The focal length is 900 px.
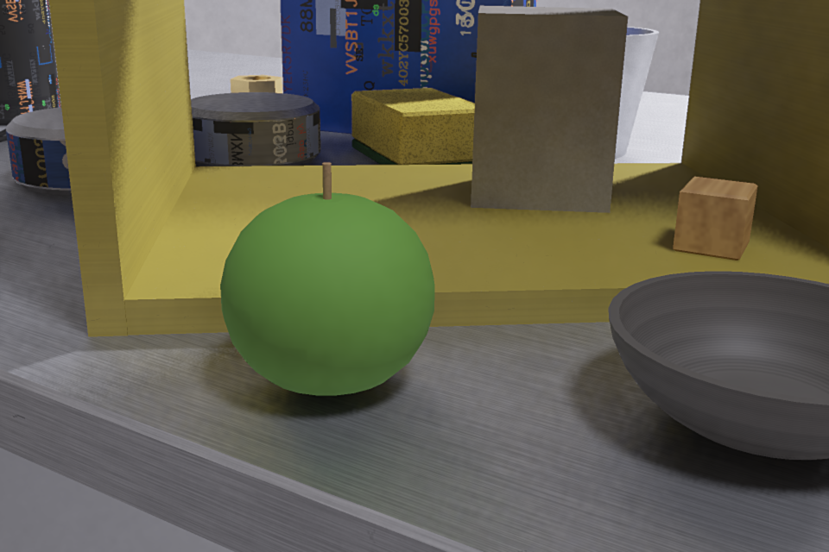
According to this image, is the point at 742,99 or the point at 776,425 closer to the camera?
the point at 776,425

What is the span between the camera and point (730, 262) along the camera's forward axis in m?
0.348

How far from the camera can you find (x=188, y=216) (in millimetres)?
394

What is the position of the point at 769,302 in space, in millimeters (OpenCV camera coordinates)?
(113, 8, 285)

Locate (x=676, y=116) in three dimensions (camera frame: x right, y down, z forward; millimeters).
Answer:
(215, -131, 737)

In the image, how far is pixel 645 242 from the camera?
14.55 inches

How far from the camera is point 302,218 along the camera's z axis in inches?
9.62

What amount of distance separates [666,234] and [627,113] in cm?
20.7

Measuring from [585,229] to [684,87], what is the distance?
363.7 cm

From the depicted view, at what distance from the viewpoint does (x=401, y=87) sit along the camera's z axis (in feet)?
2.021

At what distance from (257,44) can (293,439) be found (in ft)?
10.125

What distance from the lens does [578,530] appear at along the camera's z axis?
20.6 cm

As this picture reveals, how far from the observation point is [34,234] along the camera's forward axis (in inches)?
16.13

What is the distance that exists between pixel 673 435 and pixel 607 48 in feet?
0.654

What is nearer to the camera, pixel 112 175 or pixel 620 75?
pixel 112 175

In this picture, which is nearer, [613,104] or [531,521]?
[531,521]

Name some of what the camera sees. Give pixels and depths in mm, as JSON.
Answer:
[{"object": "can", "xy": [255, 129], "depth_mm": 519}, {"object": "sponge", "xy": [413, 127], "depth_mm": 515}]

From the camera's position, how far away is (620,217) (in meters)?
0.404
